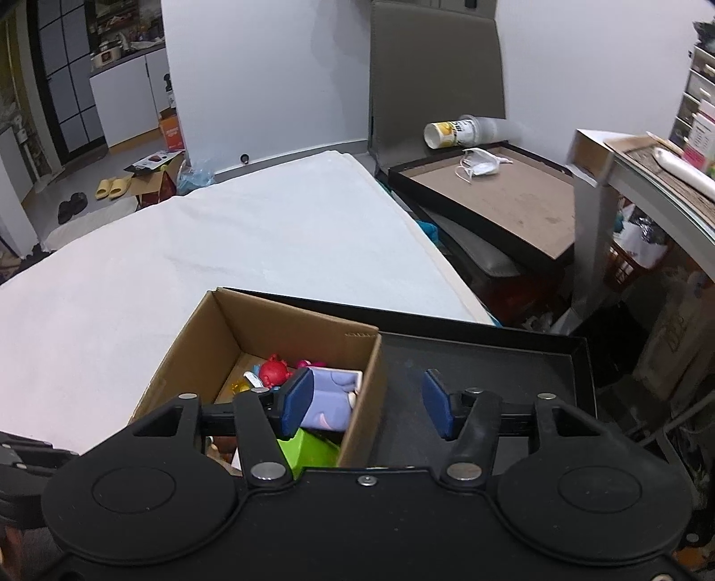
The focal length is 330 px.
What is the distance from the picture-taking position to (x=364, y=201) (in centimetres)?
52.7

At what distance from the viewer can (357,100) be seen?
57.32 inches

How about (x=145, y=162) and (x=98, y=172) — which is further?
(x=98, y=172)

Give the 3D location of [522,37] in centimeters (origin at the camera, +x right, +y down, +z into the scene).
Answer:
(40.2, -67.0, 60.2)

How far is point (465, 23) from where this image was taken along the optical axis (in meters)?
0.607

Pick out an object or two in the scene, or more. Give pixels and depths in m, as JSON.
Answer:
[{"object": "black-edged board", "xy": [492, 197], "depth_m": 0.593}, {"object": "chair", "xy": [436, 81], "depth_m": 0.666}, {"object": "tipped cup", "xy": [460, 130], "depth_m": 0.682}, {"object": "purple block", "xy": [329, 398], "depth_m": 0.221}]

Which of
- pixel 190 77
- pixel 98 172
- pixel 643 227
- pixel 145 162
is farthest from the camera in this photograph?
pixel 98 172

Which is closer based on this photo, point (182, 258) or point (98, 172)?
point (182, 258)

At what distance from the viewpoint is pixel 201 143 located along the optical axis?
4.206ft

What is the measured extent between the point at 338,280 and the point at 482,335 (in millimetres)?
186

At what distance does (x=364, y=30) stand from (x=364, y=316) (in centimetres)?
150.8

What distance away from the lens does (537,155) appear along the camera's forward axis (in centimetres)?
71.8

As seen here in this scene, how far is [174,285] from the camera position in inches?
16.11

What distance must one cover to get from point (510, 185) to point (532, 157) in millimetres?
184

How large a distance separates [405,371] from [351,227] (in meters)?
0.243

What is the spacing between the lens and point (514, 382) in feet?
1.020

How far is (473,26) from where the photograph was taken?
617 mm

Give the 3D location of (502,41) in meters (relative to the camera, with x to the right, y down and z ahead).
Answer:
(0.369, -0.697, 0.662)
